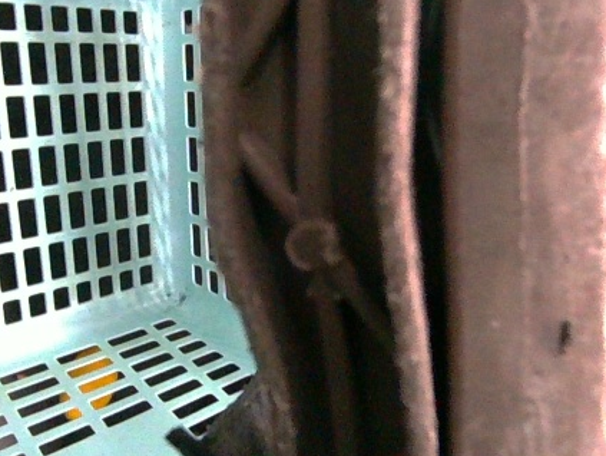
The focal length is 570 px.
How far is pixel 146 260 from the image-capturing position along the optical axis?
375mm

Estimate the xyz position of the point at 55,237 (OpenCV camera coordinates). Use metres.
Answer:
(-0.145, 0.005, 0.333)

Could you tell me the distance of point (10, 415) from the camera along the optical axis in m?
0.28

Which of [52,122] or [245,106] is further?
[52,122]

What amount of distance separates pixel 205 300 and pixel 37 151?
136 mm

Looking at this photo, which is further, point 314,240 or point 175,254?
point 175,254

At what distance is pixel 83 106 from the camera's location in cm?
32.7

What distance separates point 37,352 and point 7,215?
8.4 cm

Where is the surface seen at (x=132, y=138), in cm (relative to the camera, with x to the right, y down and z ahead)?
(-10.5, -5.5, 34.8)

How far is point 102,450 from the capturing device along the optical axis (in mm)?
264

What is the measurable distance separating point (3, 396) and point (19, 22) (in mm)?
195

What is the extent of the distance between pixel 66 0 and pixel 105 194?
113 millimetres

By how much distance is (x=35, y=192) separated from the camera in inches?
12.55

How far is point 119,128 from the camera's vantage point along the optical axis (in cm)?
34.5

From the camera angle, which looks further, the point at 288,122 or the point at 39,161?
the point at 39,161

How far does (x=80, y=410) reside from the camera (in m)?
0.29

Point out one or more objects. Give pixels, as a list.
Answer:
- brown handle [525, 197]

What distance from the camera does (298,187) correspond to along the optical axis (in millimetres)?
82
